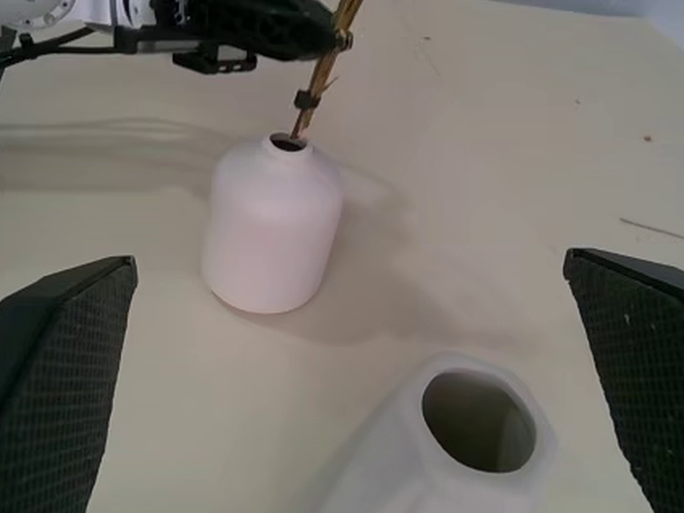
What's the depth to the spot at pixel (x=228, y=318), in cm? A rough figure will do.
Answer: 36 cm
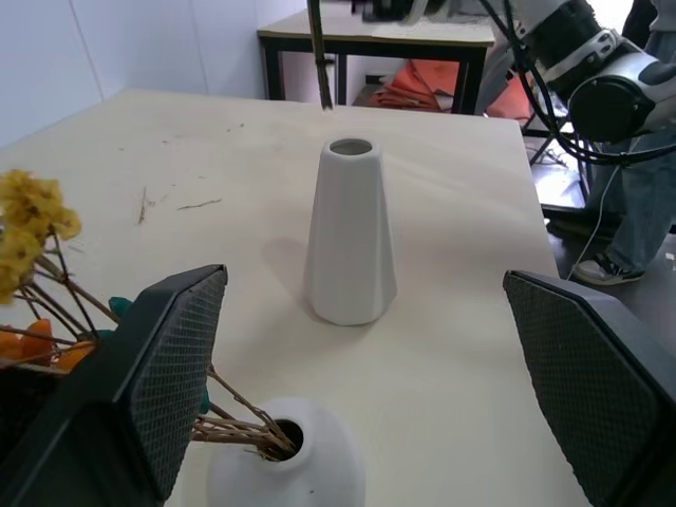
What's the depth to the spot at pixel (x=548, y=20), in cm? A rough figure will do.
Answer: 34 cm
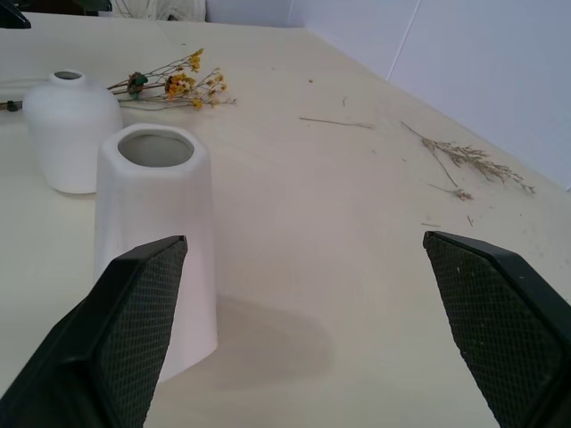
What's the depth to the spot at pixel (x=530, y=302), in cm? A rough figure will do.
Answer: 6 cm
